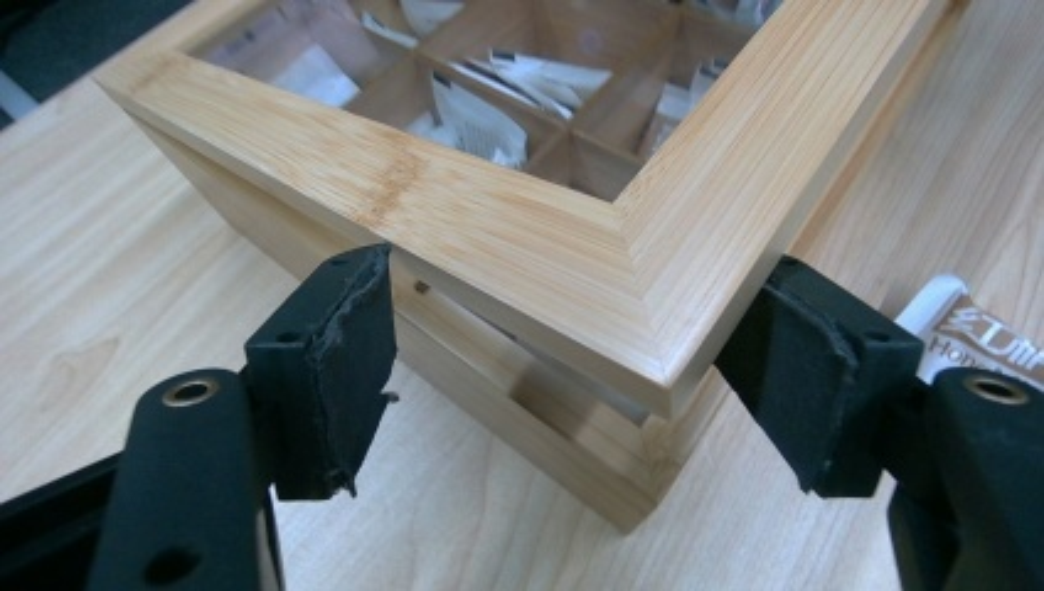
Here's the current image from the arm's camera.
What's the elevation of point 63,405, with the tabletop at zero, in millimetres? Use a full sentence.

Relative to the tabletop, the height of point 63,405 is 0 millimetres.

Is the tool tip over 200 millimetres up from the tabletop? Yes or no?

No

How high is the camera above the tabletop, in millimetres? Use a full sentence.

The camera is 199 millimetres above the tabletop.

